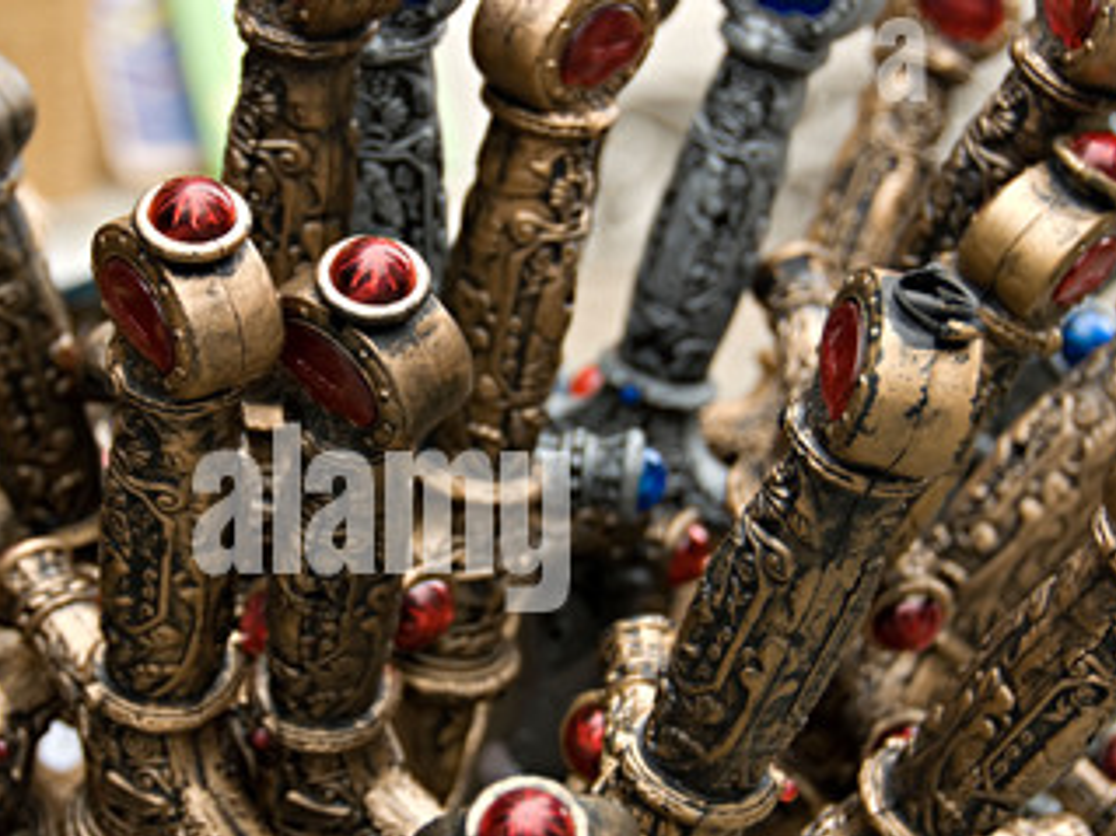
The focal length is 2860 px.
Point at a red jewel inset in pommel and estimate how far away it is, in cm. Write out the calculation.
Location: (841, 358)
Endpoints: (834, 418), (848, 302)
Apparent size = √((848 − 834)² + (418 − 302)²) = 117 px
Actual size ≈ 1.8 cm
Distance from the camera = focal length × actual size / apparent size = 2860 × 1.8 / 117 = 44.0 cm
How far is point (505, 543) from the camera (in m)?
0.587
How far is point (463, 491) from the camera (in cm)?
57.6
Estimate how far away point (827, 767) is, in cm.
62.9
